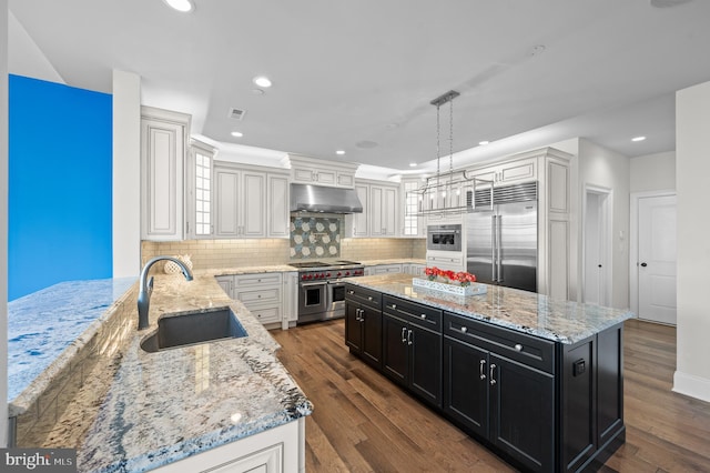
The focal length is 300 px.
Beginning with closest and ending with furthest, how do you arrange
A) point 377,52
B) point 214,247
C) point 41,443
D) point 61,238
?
point 41,443 → point 377,52 → point 61,238 → point 214,247

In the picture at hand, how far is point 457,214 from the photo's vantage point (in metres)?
4.95

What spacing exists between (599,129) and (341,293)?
4309 mm

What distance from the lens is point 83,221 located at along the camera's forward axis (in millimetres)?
2652

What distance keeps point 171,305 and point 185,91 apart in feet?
6.51

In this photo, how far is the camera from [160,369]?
1130 mm

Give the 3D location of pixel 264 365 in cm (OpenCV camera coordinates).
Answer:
(-35, 51, 116)

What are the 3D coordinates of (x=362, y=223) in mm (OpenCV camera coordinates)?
(141, -249, 5754)

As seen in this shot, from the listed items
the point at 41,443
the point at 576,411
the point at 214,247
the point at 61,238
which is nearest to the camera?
the point at 41,443

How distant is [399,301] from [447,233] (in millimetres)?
2810

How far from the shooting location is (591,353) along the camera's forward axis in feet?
5.84

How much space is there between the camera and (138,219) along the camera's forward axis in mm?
2539

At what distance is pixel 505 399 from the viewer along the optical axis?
185 centimetres

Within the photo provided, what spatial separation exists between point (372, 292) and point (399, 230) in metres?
3.25

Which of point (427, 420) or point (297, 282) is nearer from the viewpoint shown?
point (427, 420)

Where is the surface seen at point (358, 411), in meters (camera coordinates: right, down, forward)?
(0.03, 1.44, 2.43)

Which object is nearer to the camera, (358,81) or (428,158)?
(358,81)

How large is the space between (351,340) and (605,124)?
162 inches

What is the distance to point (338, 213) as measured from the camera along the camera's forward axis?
5.66 m

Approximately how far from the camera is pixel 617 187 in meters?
4.91

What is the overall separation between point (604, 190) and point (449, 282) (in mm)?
3811

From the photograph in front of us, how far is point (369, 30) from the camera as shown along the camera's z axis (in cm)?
195

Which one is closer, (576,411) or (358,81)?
(576,411)
